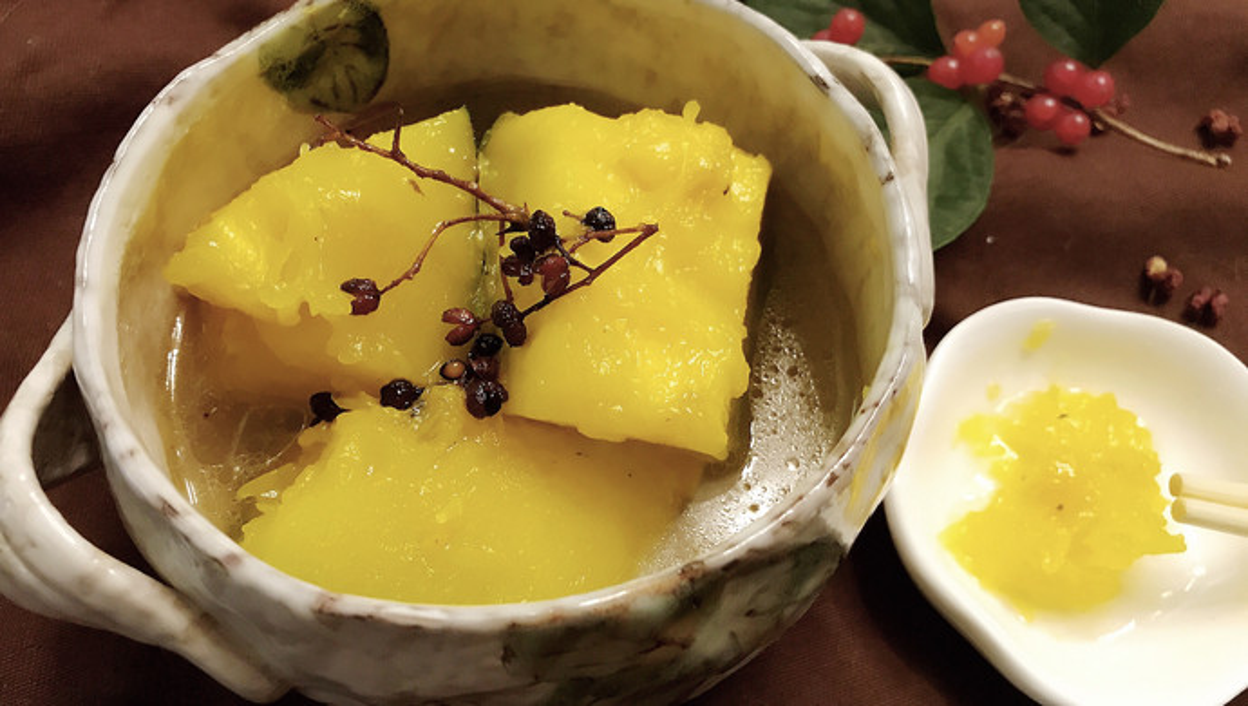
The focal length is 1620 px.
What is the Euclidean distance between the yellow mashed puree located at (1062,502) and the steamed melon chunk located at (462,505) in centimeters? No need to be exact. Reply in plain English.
12 cm or so.
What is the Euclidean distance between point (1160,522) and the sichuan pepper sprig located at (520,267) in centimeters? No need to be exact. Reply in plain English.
13 cm or so.
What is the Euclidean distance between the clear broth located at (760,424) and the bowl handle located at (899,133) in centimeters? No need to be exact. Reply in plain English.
5 cm or so.
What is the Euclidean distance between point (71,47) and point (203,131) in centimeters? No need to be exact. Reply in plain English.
9 cm or so.
